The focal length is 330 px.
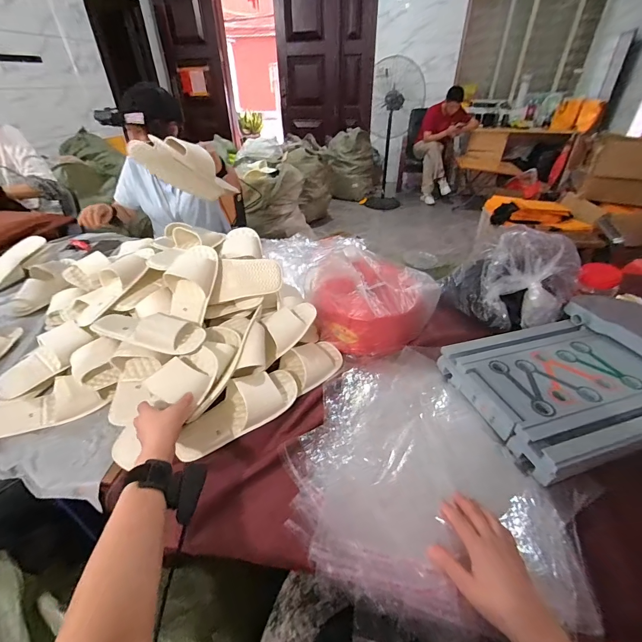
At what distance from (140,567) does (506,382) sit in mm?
652

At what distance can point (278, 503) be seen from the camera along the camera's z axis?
1.720 ft

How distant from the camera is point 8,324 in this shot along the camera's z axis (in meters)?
0.930

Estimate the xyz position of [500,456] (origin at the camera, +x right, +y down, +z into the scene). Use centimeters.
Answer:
(31.8, 24.0, 58.1)

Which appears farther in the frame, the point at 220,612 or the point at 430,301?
the point at 430,301

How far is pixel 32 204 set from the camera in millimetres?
1752

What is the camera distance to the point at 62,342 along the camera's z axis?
0.711 meters

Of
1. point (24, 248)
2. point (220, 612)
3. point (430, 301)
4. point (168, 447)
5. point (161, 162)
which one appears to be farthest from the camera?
point (24, 248)

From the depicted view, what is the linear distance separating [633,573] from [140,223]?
1.852m

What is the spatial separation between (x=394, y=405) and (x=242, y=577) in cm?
44.0

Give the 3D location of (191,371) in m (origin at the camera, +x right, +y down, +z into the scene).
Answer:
(-0.253, 0.099, 0.641)

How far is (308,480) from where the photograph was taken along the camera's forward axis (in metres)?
0.539

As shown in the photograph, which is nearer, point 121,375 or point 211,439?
point 211,439

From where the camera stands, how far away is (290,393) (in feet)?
2.236

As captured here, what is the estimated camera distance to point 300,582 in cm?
55.1

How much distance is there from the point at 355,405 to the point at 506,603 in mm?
344

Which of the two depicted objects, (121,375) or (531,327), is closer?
(121,375)

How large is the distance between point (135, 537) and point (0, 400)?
0.566m

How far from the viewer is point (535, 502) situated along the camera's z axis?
1.676 ft

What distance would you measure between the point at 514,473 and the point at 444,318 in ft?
1.536

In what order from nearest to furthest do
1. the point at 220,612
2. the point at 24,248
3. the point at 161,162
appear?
the point at 220,612 < the point at 161,162 < the point at 24,248

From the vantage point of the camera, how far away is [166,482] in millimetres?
423

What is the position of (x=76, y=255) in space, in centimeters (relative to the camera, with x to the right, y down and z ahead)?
(-99.6, -26.8, 133.4)
